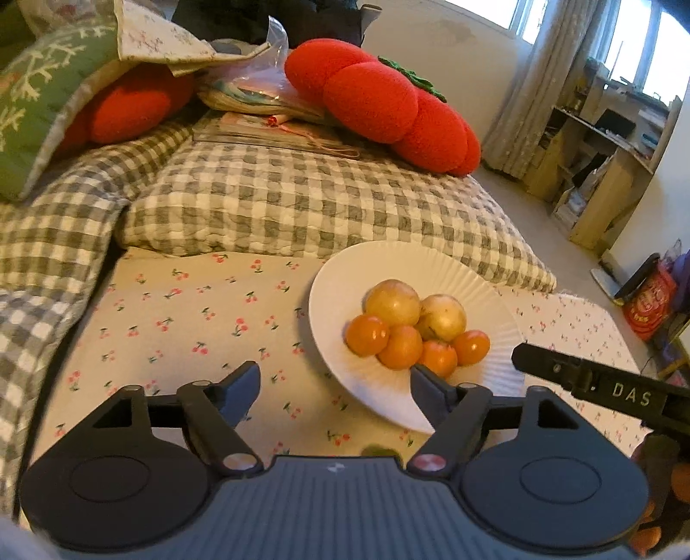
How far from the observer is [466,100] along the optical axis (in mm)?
1884

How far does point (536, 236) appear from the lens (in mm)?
1485

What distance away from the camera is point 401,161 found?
0.465 meters

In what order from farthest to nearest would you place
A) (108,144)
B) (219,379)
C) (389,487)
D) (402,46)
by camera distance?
(402,46), (108,144), (219,379), (389,487)

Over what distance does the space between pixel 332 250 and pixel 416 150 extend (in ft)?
0.668

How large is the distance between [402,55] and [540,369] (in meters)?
2.294

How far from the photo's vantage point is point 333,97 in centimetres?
36.8

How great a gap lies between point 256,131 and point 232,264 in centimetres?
22.3

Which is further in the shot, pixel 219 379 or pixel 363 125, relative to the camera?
pixel 363 125

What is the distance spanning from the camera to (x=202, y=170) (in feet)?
1.073

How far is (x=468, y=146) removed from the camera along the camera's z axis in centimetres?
45.5

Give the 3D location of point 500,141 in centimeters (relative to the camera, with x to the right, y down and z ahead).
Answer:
(118.5, -110.2, 188.1)

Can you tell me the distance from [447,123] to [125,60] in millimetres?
461

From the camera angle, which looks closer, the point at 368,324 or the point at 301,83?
the point at 368,324

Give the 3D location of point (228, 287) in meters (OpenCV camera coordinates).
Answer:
(-0.104, -0.008, 0.305)

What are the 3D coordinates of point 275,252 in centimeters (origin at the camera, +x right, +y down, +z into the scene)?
(-6.5, -4.7, 34.9)

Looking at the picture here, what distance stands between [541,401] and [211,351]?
0.246 meters

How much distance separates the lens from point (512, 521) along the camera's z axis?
38mm

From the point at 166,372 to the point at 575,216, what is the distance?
2138 mm

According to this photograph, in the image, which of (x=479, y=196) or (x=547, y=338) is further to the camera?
(x=479, y=196)

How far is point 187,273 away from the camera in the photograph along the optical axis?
0.306 m

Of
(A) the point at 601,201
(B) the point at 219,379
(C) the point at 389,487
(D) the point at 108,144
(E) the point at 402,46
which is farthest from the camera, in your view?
(E) the point at 402,46

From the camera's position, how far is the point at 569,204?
158.9 cm
